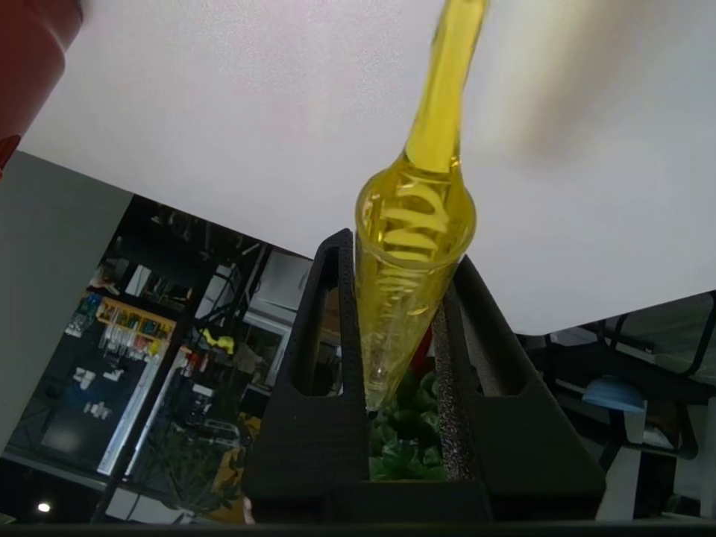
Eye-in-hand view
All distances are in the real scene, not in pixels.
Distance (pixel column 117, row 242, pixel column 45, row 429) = 3.11 m.
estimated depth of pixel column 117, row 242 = 1.63 m.
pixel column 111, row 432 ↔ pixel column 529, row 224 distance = 4.32 m.
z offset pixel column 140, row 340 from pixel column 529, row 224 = 1.90 m.
